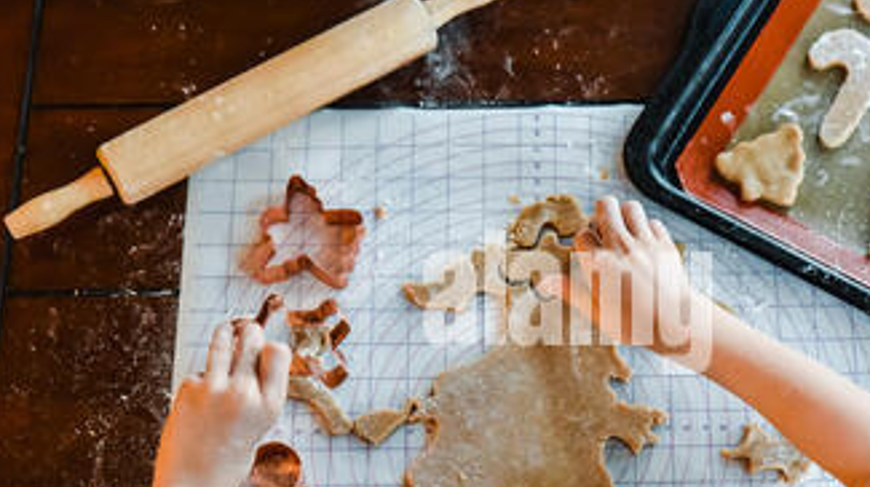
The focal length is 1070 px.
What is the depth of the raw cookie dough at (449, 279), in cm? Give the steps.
Opposite edges: (401, 289), (505, 278)
Real span parallel to the image plane ~ 9.4 cm
Span in the image = sqrt((505 - 401)**2 + (289 - 278)**2) = 105 px
Depth = focal length * real span / span in the image = 1070 * 9.4 / 105 = 95.8 cm
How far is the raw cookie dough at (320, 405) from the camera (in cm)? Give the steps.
Opposite edges: (290, 376), (349, 432)
Real span parallel to the image plane ~ 7.0 cm
Span in the image = sqrt((349 - 290)**2 + (432 - 376)**2) = 81 px
Depth = focal length * real span / span in the image = 1070 * 7.0 / 81 = 92.5 cm
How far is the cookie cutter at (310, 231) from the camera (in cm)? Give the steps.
Opposite edges: (304, 179), (262, 285)
Real span parallel to the image plane ~ 10.3 cm
Span in the image = sqrt((304 - 262)**2 + (285 - 179)**2) = 114 px
Depth = focal length * real span / span in the image = 1070 * 10.3 / 114 = 96.7 cm
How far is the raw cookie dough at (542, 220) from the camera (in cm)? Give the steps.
Opposite edges: (508, 229), (586, 217)
Real span parallel to the image plane ~ 7.2 cm
Span in the image = sqrt((586 - 508)**2 + (229 - 217)**2) = 79 px
Depth = focal length * real span / span in the image = 1070 * 7.2 / 79 = 97.5 cm
